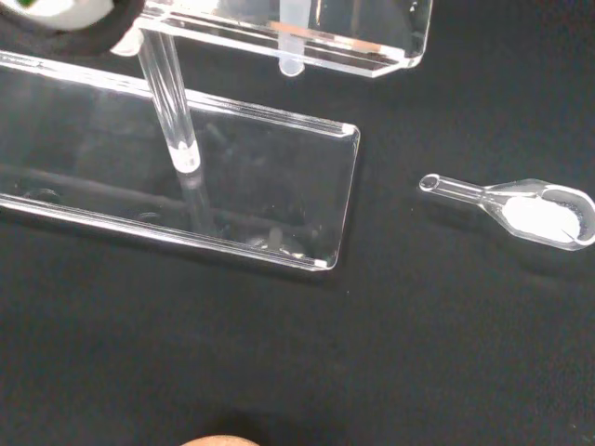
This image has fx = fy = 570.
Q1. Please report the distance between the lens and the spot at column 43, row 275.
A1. Approximately 31.6 cm.

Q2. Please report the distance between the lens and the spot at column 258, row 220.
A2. Approximately 33.6 cm.

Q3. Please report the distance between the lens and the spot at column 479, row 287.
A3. Approximately 33.3 cm.

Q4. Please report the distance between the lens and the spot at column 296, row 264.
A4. Approximately 32.8 cm.

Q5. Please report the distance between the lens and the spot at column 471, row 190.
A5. Approximately 35.2 cm.

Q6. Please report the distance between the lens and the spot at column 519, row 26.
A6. Approximately 40.0 cm.

